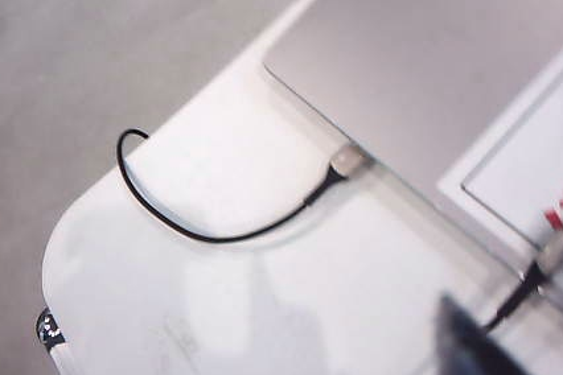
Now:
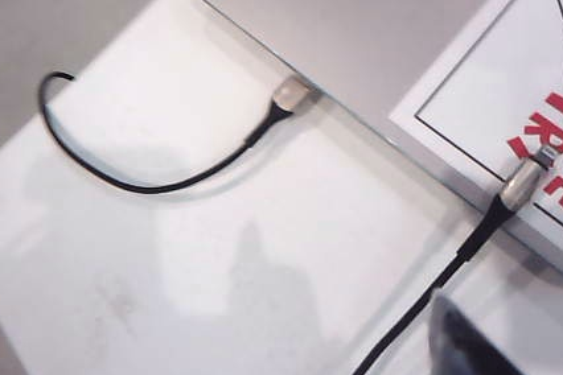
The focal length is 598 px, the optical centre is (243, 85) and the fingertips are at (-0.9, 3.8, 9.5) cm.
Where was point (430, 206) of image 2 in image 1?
[473, 269]
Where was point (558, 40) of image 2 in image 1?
out of view
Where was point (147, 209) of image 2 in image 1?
[213, 258]
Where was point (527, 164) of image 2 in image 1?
[561, 234]
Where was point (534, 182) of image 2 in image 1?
out of view
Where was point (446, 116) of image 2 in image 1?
[489, 188]
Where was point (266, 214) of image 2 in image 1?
[322, 269]
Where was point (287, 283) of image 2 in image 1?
[339, 334]
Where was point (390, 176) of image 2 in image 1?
[436, 240]
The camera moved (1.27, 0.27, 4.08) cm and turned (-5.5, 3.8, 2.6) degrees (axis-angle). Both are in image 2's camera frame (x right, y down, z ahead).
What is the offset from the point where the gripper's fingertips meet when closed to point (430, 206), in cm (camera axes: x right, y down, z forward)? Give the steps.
In image 1: (473, 269)
Lens distortion: small, but the shift is too small to rely on once the turn is undone
Estimated depth ≈ 25.1 cm
Right of the camera = (x - centre x) × depth / focal length = (430 - 243) × 25.1 / 598 = 7.8 cm
Down from the camera = (y - centre y) × depth / focal length = (206 - 85) × 25.1 / 598 = 5.1 cm
Offset = (right, down, depth) - fingertips = (7.8, 5.1, 25.1) - (-0.9, 3.8, 9.5) = (8.7, 1.3, 15.6) cm
Would the fingertips close on that exact spot? no
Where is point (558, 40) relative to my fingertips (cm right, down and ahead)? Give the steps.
In image 1: out of view, so can't triangulate
Estimated depth ≈ 23.3 cm
Right of the camera ≈ 12.1 cm
Down from the camera ≈ -1.7 cm
Offset = (right, down, depth) - fingertips = (12.1, -1.7, 23.3) - (-0.9, 3.8, 9.5) = (13.0, -5.5, 13.8) cm
Would the fingertips close on that exact spot? no
